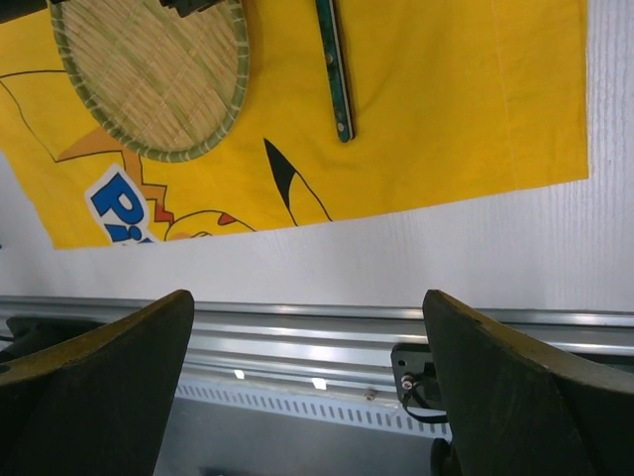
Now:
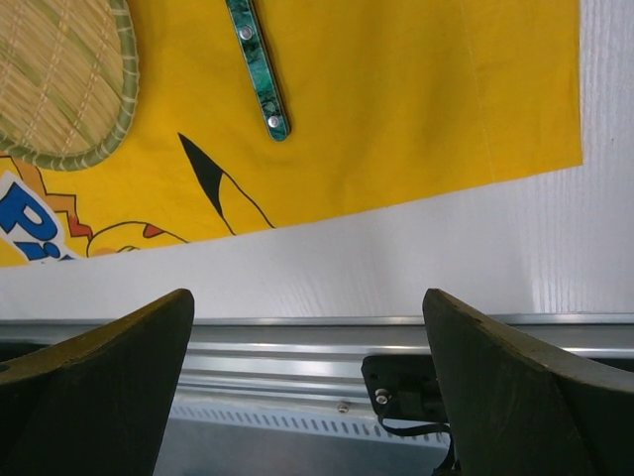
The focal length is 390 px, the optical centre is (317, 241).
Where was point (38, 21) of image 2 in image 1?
[174, 48]
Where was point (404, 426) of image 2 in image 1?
[426, 415]
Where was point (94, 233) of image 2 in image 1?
[175, 219]
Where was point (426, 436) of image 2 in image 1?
[443, 426]
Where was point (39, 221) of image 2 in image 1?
[130, 207]
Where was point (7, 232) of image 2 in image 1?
[101, 215]
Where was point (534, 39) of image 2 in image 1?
[550, 81]
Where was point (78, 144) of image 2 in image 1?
[184, 141]
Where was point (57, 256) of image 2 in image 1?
[139, 238]
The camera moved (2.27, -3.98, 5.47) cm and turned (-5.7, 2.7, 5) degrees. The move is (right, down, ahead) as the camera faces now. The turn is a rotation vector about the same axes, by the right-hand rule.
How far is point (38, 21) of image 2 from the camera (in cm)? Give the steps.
Match in image 1: (174, 48)
Lens distortion: small
Corrected for the turn = (174, 48) rotated by (5.7, -2.7, -5) degrees = (125, 8)
Parallax in x = 125 − 38 = 87 px
Pixels from centre = 125 − 317 = -192 px
Depth = (focal length × move right − pixels from centre × move ahead) ÷ parallax = (390 × 2.27 − (-192) × 5.47) ÷ 87 = (885.3 − (-1050.24)) ÷ 87 = 1935.54 ÷ 87 = 22.2 cm
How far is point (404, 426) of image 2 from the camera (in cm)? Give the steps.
Match in image 1: (426, 415)
Lens distortion: small
Corrected for the turn = (426, 415) rotated by (5.7, -2.7, -5) degrees = (415, 360)
Parallax in y = 360 − 426 = -66 px
Pixels from centre = 360 − 241 = 119 px
Depth = (focal length × move down − pixels from centre × move ahead) ÷ parallax = (390 × (-3.98) − 119 × 5.47) ÷ (-66) = (-1552.2 − 650.93) ÷ (-66) = -2203.13 ÷ (-66) = 33.4 cm
